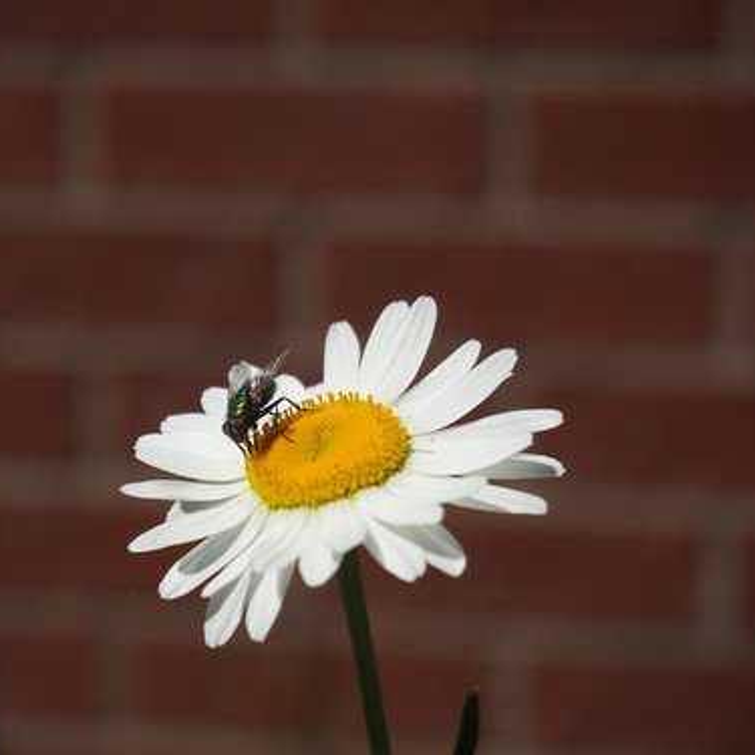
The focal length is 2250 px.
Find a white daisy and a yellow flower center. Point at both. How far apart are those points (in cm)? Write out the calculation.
White daisy: pixel (337, 472), depth ≈ 26.4 cm
Yellow flower center: pixel (327, 451), depth ≈ 26.5 cm
Difference in the image plane ≈ 0.3 cm
Depth difference = 26.5 - 26.4 = 0.1 cm
Distance = √(difference in the image plane² + depth difference²) = √(0.3² + 0.1²) = 0.3 cm
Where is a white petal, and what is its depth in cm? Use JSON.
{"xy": [464, 454], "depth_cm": 25.2}
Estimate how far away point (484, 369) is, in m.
0.26
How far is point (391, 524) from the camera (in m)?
0.25
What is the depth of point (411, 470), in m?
0.26
